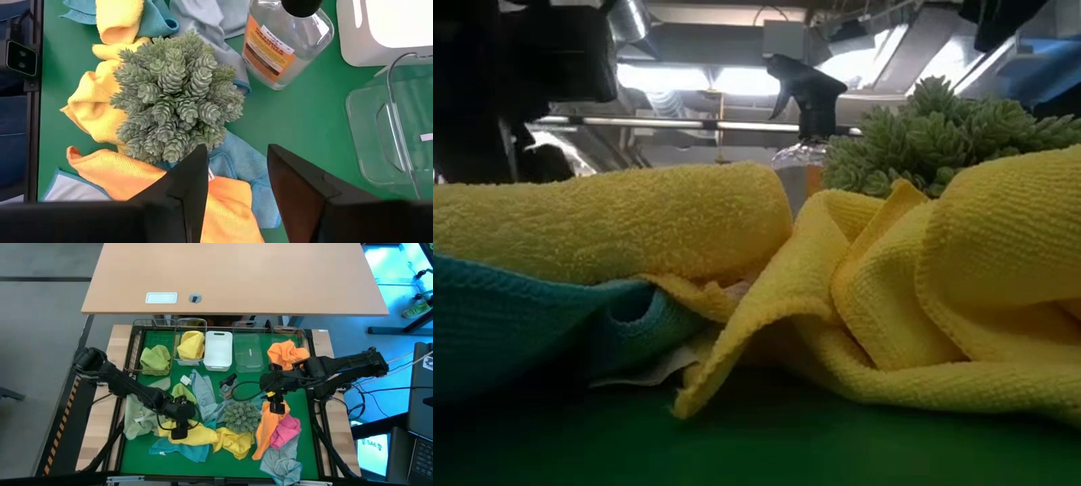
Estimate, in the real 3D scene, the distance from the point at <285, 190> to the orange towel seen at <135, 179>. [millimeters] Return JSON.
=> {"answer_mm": 185}
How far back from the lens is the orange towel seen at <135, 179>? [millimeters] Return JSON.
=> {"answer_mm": 228}
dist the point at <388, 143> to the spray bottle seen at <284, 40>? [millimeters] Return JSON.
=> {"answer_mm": 248}
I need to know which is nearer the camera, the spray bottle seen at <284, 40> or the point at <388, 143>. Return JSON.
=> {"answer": "spray bottle seen at <284, 40>"}
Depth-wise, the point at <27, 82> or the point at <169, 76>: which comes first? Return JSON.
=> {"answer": "point at <169, 76>"}
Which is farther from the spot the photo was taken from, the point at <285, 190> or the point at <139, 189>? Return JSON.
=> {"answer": "point at <139, 189>"}
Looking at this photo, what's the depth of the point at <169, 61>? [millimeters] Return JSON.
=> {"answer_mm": 209}
